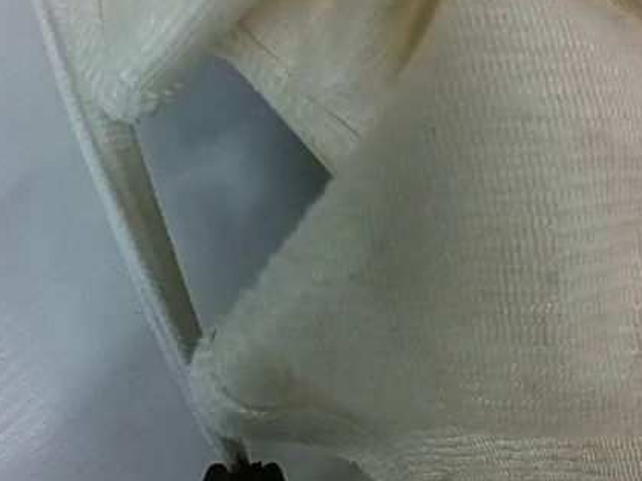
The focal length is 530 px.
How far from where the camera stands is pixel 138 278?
123 millimetres

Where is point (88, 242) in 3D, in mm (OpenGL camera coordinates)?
(-58, -1, -122)

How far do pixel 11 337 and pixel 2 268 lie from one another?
0.058ft

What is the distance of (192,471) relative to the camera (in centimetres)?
11.6

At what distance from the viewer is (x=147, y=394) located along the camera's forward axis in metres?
0.117

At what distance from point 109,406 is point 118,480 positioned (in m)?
0.018

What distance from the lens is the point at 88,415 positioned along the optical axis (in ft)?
0.363

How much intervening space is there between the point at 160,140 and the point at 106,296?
42mm

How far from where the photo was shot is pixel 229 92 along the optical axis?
134mm

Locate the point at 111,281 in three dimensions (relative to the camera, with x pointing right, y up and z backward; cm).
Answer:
(-5.1, -1.0, -12.2)

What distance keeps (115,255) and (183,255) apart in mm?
18

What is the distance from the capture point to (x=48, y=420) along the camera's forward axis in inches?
4.21

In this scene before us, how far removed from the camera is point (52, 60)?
5.21 inches

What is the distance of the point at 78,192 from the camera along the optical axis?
12.5 centimetres

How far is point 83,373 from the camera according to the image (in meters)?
0.113

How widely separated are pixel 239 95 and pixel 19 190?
0.209ft

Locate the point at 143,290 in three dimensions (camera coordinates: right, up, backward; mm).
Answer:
(-43, -12, -122)

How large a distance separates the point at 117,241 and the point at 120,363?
0.031 m
